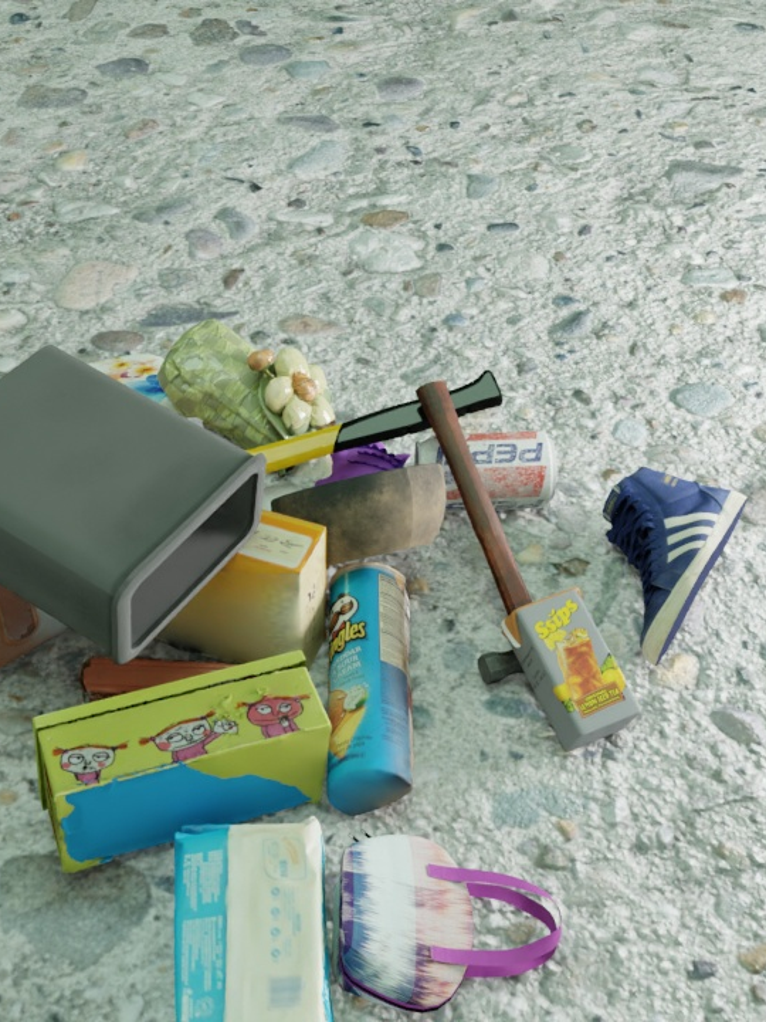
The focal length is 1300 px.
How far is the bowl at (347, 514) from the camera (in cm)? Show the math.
Edges: (271, 509), (443, 473)
Physical span across the line of sight ≈ 16.1 cm
Apparent span = √((443 − 271)² + (509 − 473)²) = 176 px
Depth = focal length × physical span ÷ apparent span = 1300 × 16.1 ÷ 176 = 118.9 cm
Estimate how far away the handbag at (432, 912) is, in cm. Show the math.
Edges: (340, 922), (561, 923)
Physical span across the line of sight ≈ 16.6 cm
Apparent span = √((561 − 340)² + (923 − 922)²) = 221 px
Depth = focal length × physical span ÷ apparent span = 1300 × 16.6 ÷ 221 = 97.6 cm
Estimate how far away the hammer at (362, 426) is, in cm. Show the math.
Edges: (264, 460), (497, 385)
Physical span across the line of sight ≈ 24.4 cm
Apparent span = √((497 − 264)² + (460 − 385)²) = 245 px
Depth = focal length × physical span ÷ apparent span = 1300 × 24.4 ÷ 245 = 129.5 cm
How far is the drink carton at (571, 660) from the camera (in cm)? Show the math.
Edges: (536, 599), (605, 736)
Physical span across the line of sight ≈ 13.3 cm
Apparent span = √((605 − 536)² + (736 − 599)²) = 153 px
Depth = focal length × physical span ÷ apparent span = 1300 × 13.3 ÷ 153 = 113.0 cm
